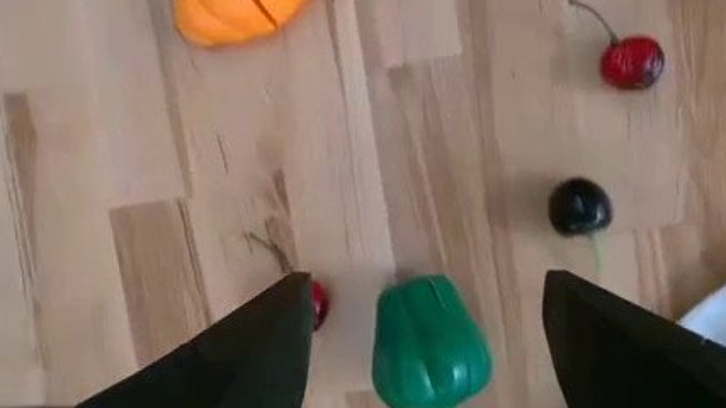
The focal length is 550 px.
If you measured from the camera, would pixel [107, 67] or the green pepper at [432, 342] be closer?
the green pepper at [432, 342]
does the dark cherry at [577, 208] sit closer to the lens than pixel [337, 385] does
yes
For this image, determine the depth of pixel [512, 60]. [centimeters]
about 23.8 cm
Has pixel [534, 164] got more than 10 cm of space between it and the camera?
yes
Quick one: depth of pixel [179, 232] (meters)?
about 0.264 m
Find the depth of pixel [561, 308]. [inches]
about 3.7 in
